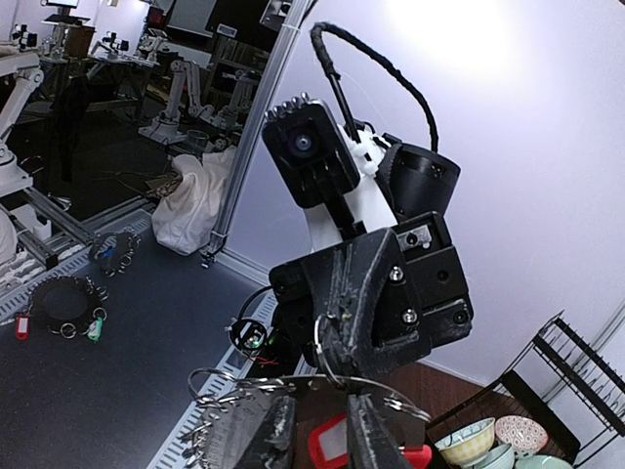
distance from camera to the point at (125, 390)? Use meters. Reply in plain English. The distance from the camera to the point at (125, 390) is 0.383 m.
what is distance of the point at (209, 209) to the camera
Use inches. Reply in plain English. The point at (209, 209) is at a depth of 27.2 in.
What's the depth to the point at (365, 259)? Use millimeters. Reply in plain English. From the lens, the point at (365, 259) is about 134 mm away.
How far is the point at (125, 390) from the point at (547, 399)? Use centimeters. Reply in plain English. The distance separating the point at (125, 390) and the point at (547, 399) is roughly 103.3 cm.
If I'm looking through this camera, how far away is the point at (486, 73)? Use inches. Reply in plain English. Along the camera's viewing axis, the point at (486, 73) is 20.6 in out.
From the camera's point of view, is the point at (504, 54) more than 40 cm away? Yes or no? Yes.
